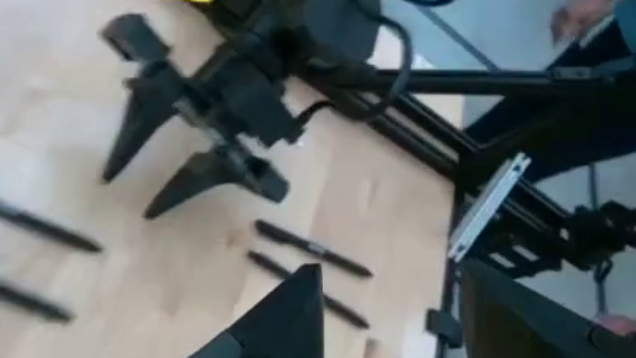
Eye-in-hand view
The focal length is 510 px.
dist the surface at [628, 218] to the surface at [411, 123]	33.4 centimetres.
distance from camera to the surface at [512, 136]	58.9 centimetres.
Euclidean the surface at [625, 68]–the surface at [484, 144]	18.7 centimetres.
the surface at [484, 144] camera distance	63.2 centimetres.
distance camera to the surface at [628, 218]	67.9 centimetres.
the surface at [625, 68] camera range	48.0 centimetres.
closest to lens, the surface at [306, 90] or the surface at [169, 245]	The surface at [169, 245].
